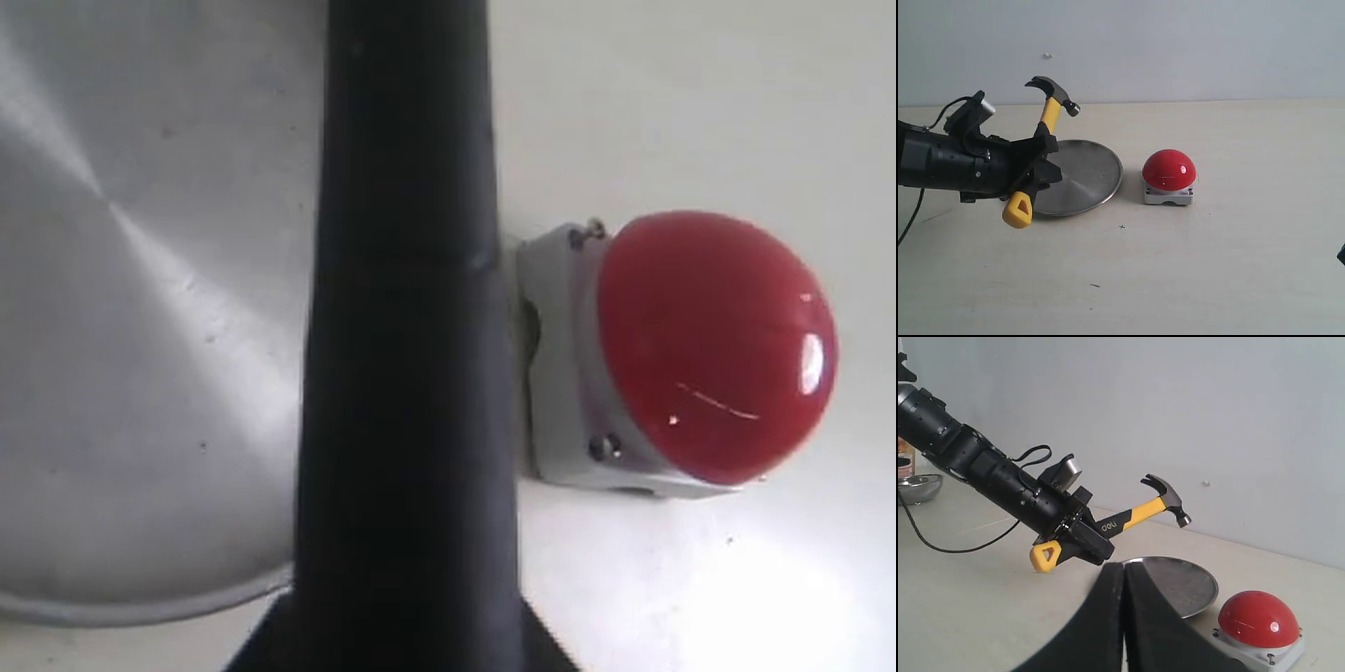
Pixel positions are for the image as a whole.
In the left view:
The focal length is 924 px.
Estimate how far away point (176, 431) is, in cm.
22.3
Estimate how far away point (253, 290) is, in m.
0.245
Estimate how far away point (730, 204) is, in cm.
41.0
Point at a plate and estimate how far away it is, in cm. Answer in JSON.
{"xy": [25, 339], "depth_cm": 20.6}
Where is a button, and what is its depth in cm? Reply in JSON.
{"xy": [712, 343], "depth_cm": 26.9}
